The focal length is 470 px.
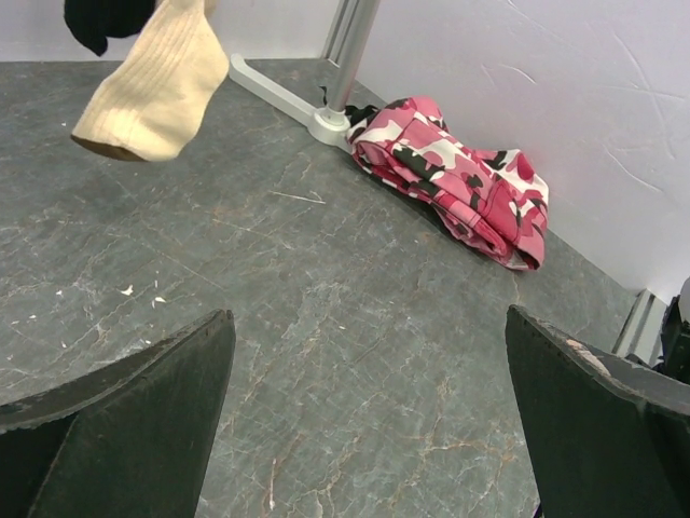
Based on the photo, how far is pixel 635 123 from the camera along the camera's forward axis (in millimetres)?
658

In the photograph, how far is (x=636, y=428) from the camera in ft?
0.236

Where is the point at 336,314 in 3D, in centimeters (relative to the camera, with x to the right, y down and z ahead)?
(-0.7, 5.3, 44.7)

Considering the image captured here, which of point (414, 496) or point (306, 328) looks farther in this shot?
point (306, 328)

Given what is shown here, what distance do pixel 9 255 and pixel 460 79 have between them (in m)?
0.703

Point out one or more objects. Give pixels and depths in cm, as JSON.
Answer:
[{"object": "table", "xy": [369, 325], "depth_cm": 45.2}]

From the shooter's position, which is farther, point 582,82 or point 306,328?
point 582,82

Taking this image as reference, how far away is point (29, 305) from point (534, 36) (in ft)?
2.429

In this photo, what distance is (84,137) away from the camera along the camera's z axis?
1.162ft

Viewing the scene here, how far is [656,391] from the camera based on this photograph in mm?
78

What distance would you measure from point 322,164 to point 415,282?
0.706ft

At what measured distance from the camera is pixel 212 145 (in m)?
0.571

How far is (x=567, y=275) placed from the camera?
66.0 cm

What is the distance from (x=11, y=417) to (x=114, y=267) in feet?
1.164

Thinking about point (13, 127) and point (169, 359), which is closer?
point (169, 359)

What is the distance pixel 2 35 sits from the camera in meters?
0.548

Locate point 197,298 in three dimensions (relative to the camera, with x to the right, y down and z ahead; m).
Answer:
(-0.125, 0.034, 0.405)

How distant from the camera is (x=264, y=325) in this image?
410 mm
